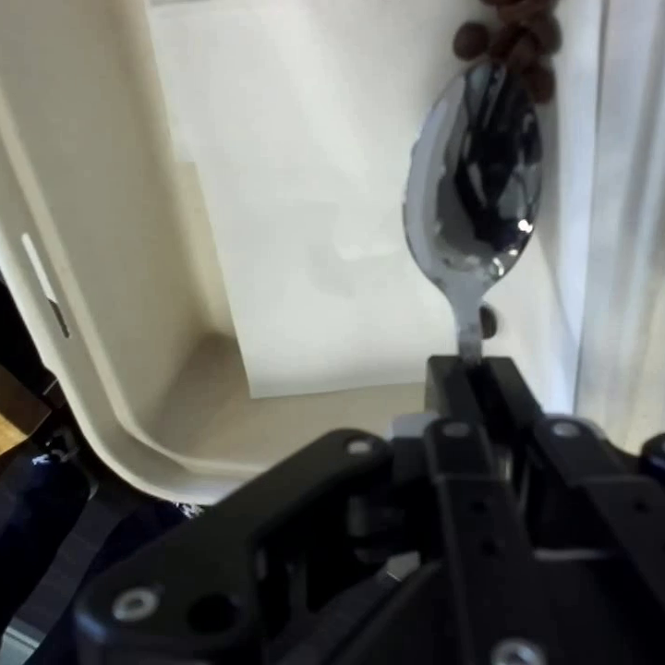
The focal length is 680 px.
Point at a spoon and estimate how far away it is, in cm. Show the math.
Location: (472, 192)
Edge pixels: (405, 201), (534, 222)
Span in pixels = √((534 - 405)² + (222 - 201)²) = 131 px
True span ≈ 3.2 cm
Distance from the camera = focal length × true span / span in pixels = 680 × 3.2 / 131 = 16.6 cm
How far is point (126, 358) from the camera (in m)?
0.219
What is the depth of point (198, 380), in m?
0.243
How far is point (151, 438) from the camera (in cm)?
23.1
